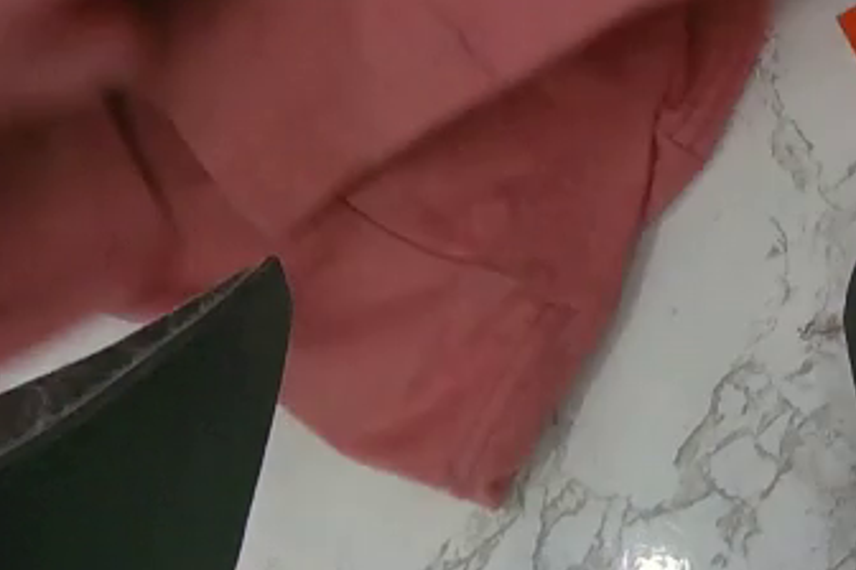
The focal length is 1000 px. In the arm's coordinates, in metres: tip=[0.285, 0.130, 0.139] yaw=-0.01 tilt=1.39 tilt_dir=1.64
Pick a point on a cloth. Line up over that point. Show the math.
Cloth: at (442, 110)
Where the gripper would land: (776, 455)
Offset right in the picture ~ -0.073 m
Offset up in the picture ~ 0.092 m
Picture right, in the arm's axes = (cos(yaw), sin(yaw)) = (cos(-0.01), sin(-0.01)) = (1.000, -0.010)
Picture up, in the arm's axes = (-sin(yaw), cos(yaw)) = (0.010, 1.000)
Move = offset right * picture right + offset up * picture up = -0.073 * (1.000, -0.010) + 0.092 * (0.010, 1.000) = (-0.072, 0.093) m
Target = tip + move = (0.285, 0.130) + (-0.072, 0.093) = (0.213, 0.223) m
Distance to move = sqrt((-0.072)**2 + 0.093**2) = 0.118 m
Already lined up (within 0.02 m)? 0.118 >= 0.02, so no
